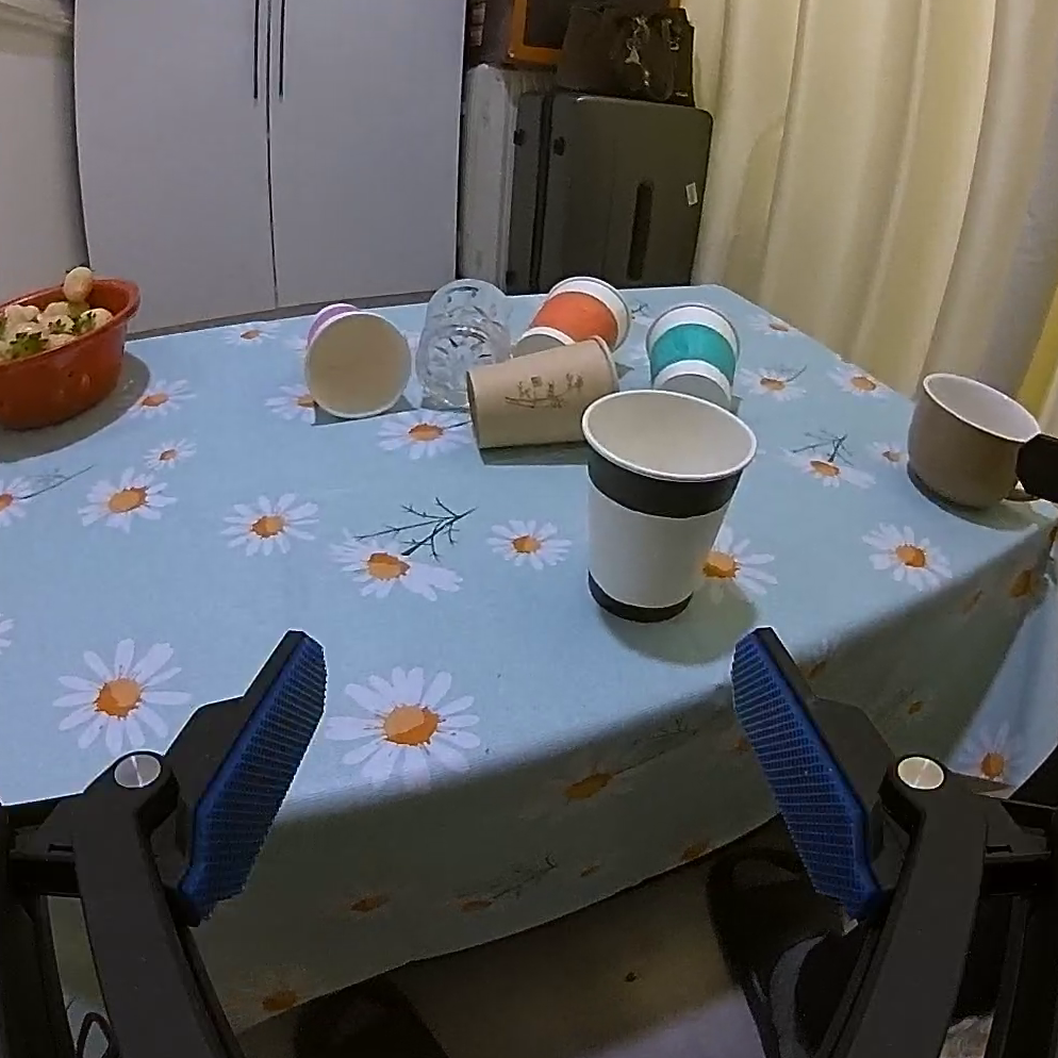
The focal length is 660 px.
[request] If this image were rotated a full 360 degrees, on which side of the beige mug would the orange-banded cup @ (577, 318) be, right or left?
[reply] left
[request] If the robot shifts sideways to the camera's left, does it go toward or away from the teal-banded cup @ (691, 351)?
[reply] away from
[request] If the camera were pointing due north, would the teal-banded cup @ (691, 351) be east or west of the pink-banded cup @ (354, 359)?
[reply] east
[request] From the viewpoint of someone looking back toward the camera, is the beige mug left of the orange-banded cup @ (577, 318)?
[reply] yes
